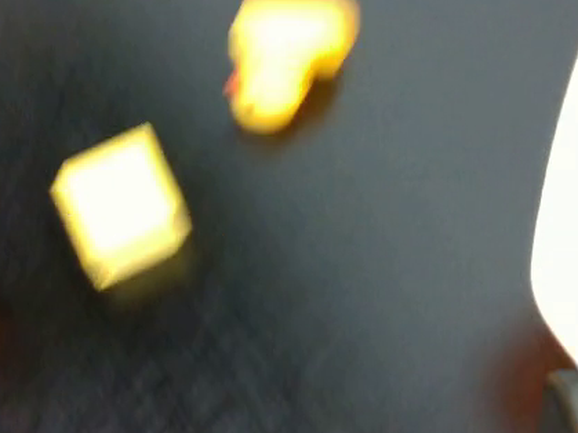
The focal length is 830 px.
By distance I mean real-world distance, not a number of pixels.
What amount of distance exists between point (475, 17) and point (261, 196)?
0.436ft

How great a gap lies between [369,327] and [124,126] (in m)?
0.14

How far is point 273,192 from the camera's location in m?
0.36

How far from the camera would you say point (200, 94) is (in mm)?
374

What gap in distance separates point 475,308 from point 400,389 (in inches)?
1.84

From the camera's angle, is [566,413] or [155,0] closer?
[566,413]

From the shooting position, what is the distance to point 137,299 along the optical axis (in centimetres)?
34.3

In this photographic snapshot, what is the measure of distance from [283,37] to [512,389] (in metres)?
0.17

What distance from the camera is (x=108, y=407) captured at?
12.97 inches

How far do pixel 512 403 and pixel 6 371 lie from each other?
20.0 cm

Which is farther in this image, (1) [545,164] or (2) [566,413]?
(1) [545,164]

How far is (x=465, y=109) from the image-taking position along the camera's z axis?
375 mm

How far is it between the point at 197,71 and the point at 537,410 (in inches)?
8.06

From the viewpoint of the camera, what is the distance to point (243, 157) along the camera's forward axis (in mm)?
365

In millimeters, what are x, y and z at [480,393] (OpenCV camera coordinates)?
(77, 71, 336)

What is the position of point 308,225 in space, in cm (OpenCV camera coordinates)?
(0.8, 0.4, 35.6)

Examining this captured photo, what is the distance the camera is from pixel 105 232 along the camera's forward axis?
1.100ft

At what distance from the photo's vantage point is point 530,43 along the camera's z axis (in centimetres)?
38.5

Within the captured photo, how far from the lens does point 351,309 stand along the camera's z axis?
34.5 centimetres

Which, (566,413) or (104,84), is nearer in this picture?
(566,413)

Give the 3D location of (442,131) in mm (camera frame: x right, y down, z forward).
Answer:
(68, -38, 371)
